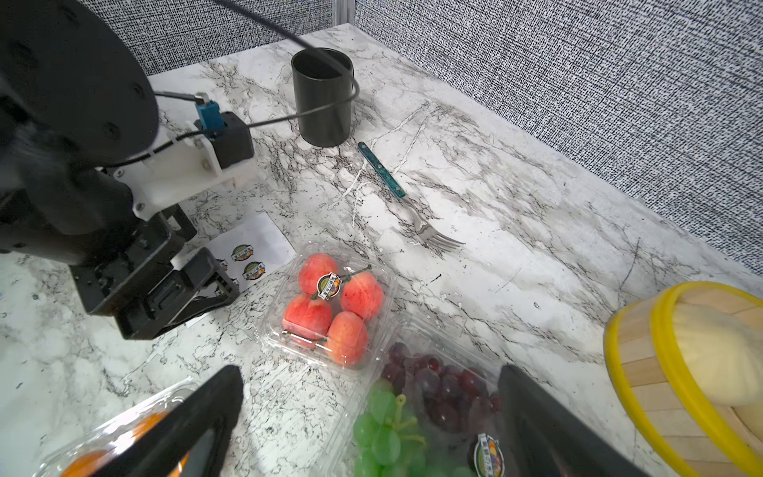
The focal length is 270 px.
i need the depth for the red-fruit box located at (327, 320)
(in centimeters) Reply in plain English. Seen from the camera, the red-fruit box located at (327, 320) lies at a depth of 23.3 cm.
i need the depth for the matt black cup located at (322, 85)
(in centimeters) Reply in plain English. Seen from the camera, the matt black cup located at (322, 85) lies at a depth of 33.9 cm.
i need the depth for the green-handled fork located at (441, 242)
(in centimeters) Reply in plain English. Seen from the camera, the green-handled fork located at (441, 242) lies at a depth of 33.7 cm.
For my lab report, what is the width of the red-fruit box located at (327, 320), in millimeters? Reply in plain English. The width across the red-fruit box located at (327, 320) works out to 124 mm.
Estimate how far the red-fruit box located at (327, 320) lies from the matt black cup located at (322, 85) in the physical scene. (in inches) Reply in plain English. The distance of the matt black cup located at (322, 85) from the red-fruit box located at (327, 320) is about 10.6 in.
